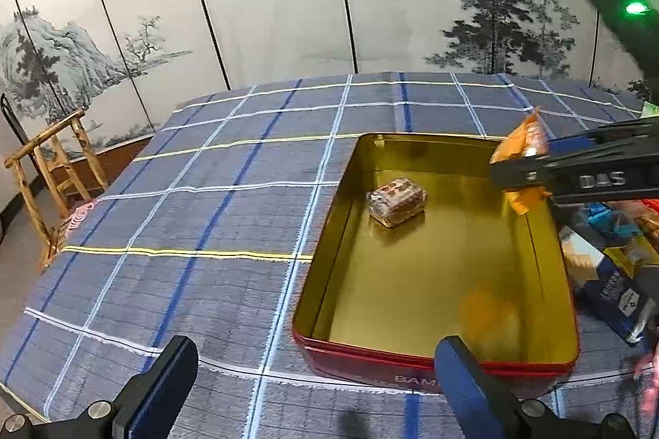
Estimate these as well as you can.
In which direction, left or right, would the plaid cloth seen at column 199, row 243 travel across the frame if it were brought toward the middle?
right
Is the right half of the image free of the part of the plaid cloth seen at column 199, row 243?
yes
